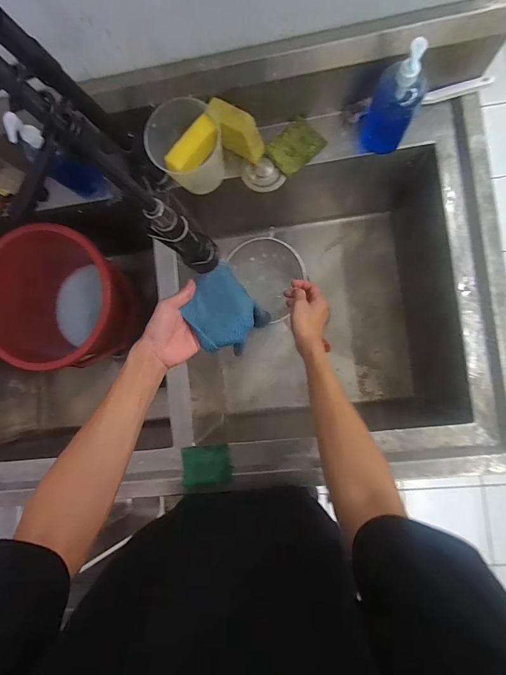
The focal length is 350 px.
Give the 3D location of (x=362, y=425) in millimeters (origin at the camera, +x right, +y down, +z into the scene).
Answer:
(150, 120, 486)

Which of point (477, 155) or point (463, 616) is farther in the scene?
point (477, 155)

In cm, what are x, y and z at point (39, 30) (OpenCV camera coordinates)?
(-27.9, -40.1, 46.3)

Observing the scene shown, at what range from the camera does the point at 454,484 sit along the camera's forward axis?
1.432 m

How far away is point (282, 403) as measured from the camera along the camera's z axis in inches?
36.60

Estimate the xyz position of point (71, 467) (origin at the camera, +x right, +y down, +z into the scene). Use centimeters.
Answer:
(-20.3, 14.6, 39.7)

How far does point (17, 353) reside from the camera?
0.850m

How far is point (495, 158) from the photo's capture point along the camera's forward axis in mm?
1530

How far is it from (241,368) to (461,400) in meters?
0.520

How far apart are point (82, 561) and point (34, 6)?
25.96 inches

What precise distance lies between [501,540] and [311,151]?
1638 millimetres

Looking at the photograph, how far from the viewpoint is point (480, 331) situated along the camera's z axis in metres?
0.598

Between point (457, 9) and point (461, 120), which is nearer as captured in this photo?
point (457, 9)

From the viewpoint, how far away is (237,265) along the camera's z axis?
941 mm

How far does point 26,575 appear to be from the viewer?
0.344 meters

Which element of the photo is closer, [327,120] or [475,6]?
[475,6]

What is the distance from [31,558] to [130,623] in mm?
142

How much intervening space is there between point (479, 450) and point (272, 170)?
1.999 ft

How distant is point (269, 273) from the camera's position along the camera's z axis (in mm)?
950

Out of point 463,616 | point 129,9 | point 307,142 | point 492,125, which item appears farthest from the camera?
point 492,125

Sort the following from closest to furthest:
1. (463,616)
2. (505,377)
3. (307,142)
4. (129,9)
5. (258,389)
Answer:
(463,616)
(129,9)
(505,377)
(307,142)
(258,389)

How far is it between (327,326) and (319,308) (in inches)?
13.75

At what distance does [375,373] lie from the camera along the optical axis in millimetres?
912
